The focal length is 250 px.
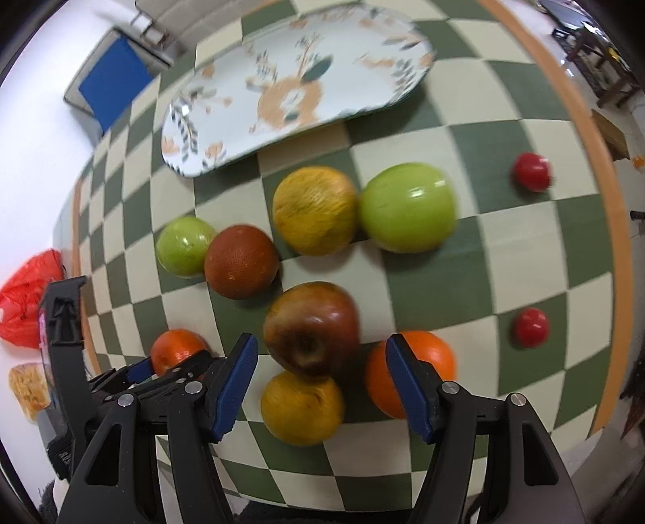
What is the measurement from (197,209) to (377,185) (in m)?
0.18

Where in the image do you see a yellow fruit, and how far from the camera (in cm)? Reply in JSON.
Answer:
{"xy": [315, 210], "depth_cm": 13.1}

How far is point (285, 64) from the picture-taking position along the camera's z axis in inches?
6.96

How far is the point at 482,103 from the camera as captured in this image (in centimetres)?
13.8

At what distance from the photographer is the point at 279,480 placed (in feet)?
0.71

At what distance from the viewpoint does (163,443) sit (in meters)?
0.29

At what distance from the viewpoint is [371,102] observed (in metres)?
0.15

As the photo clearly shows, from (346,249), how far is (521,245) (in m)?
0.14

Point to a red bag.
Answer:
(28, 298)

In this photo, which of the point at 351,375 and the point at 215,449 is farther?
the point at 215,449

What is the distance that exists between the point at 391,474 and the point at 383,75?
0.36 m

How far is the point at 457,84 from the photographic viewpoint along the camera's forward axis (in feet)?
0.47

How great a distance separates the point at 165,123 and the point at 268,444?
0.37 m

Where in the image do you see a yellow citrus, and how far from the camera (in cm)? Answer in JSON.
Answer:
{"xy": [302, 407], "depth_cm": 14.3}

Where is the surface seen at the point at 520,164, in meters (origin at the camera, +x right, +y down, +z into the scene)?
(0.146, -0.080, 0.124)

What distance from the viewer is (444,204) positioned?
0.12 metres

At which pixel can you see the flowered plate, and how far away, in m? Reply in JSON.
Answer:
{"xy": [298, 88], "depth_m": 0.175}

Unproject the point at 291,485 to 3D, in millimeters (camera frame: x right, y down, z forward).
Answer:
(-34, 253, 214)

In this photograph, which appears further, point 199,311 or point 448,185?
point 199,311

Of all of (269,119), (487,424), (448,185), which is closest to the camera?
(487,424)

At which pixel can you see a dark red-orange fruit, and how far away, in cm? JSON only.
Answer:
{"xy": [241, 262], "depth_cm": 15.3}

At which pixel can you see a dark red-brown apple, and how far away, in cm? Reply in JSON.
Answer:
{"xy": [310, 327], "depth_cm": 13.5}

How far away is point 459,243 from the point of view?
15.7 cm
